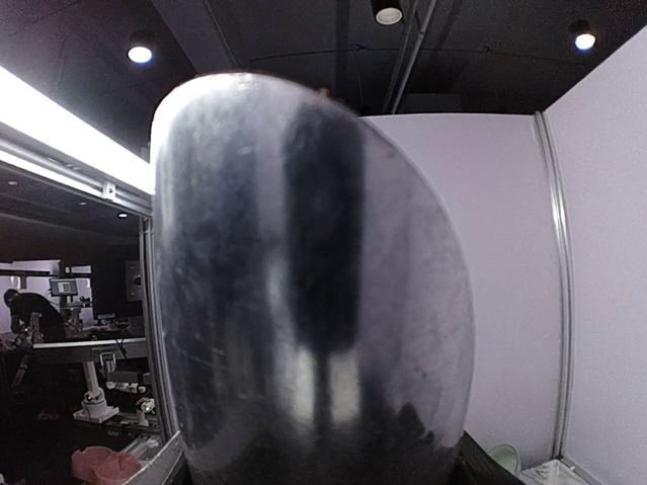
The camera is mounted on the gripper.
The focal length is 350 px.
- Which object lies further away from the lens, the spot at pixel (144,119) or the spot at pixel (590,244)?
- The spot at pixel (144,119)
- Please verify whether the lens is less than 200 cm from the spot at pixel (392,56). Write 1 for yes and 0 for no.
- 0
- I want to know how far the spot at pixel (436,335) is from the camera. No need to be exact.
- Around 6 cm
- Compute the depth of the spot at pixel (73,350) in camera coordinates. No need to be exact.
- Around 77 cm
